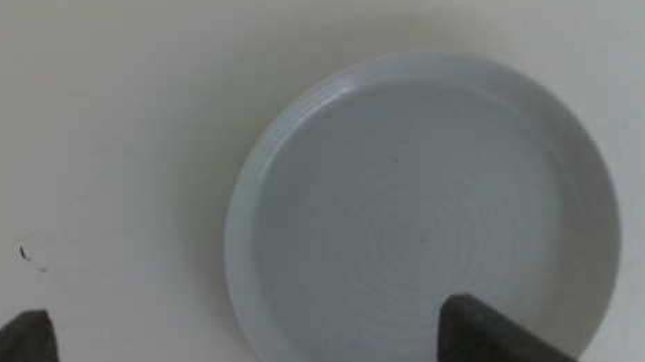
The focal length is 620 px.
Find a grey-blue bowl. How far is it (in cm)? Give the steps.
Location: (422, 240)
Opposite edges: (244, 333), (591, 140)
Span in the image = √((591 - 244)² + (333 - 140)²) = 397 px
Real span ≈ 17.6 cm
Depth = focal length · real span / span in the image = 620 · 17.6 / 397 = 27.5 cm
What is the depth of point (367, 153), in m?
0.29
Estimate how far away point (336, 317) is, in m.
0.29
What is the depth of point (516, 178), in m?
0.28
